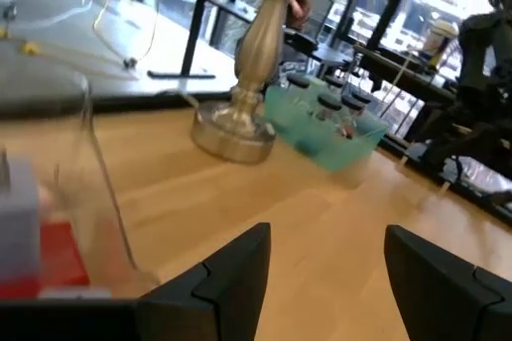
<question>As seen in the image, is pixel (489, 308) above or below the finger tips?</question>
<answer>below</answer>
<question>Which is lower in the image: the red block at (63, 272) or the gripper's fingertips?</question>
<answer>the red block at (63, 272)</answer>
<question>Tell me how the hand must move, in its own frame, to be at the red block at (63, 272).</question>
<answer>left: 0.174 m / down: 0.080 m / forward: 0.090 m</answer>
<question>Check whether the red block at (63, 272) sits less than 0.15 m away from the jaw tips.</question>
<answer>no</answer>
